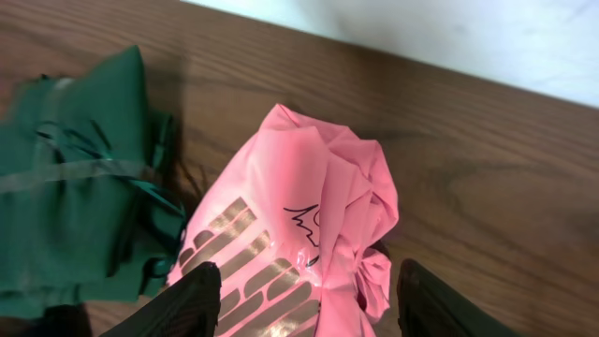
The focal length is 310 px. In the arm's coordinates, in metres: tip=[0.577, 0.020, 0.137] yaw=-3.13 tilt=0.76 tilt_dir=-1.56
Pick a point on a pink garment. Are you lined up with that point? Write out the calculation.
Pink garment: pixel (296, 211)
Going straight down, the gripper lands at: (299, 270)
Gap right in the image ≈ -0.003 m
Gap up in the image ≈ 0.034 m
Image right, in the arm's axes = (cos(yaw), sin(yaw)) = (cos(-3.13), sin(-3.13)) = (-1.000, -0.012)
Image up, in the arm's axes = (-sin(yaw), cos(yaw)) = (0.012, -1.000)
Move = gap right × image right + gap up × image up = -0.003 × (-1.000, -0.012) + 0.034 × (0.012, -1.000) = (0.003, -0.034) m
New position = tip + move = (0.577, 0.020) + (0.003, -0.034) = (0.580, -0.014) m
Distance to move = √(0.003² + (-0.034)²) = 0.034 m
Lined up (within 0.02 m)? 0.034 ≥ 0.02, so no
